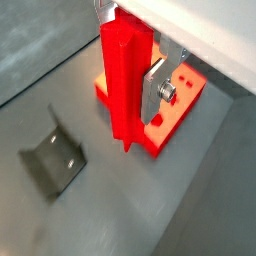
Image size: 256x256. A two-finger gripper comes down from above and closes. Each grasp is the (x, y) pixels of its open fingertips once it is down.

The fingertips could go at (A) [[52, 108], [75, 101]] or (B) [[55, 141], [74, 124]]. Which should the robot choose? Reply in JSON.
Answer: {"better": "B", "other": "misses"}

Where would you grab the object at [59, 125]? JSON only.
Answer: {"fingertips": [[52, 126], [60, 113]]}

